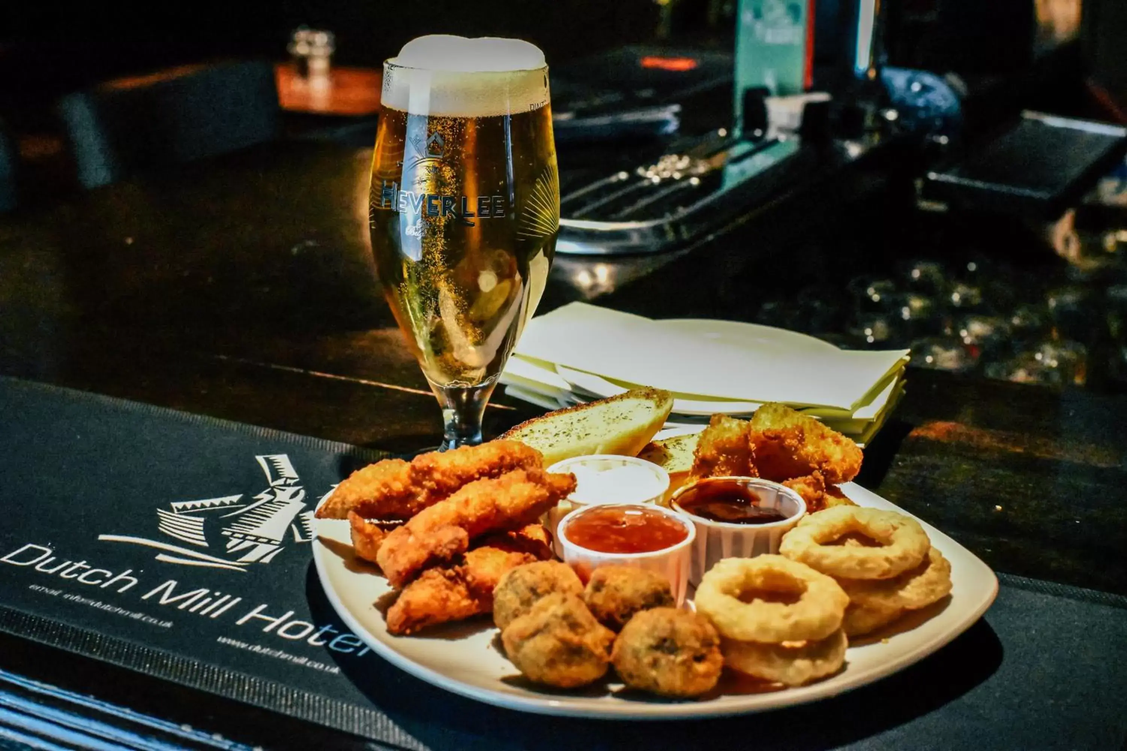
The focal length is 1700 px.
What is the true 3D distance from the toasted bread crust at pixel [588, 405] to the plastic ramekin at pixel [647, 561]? The straight-line distance between the toasted bread crust at pixel [588, 405] and the plastic ramekin at pixel [647, 561] is 18.7 centimetres.
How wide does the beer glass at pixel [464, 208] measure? The beer glass at pixel [464, 208] is roughly 8.8 centimetres across.
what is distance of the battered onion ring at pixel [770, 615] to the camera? Judging by eye, the battered onion ring at pixel [770, 615] is 66.4 centimetres from the camera.
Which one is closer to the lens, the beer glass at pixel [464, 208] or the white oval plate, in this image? In this photo, of the beer glass at pixel [464, 208] and the white oval plate, the one closer to the camera is the white oval plate.
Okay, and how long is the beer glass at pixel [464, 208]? End to end, the beer glass at pixel [464, 208] spans about 19.1 centimetres.
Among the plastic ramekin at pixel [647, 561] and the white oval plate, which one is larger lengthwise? When sizing up the plastic ramekin at pixel [647, 561] and the white oval plate, the larger one is the white oval plate.
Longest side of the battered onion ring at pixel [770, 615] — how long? From one end to the other, the battered onion ring at pixel [770, 615] is roughly 5.9 centimetres.
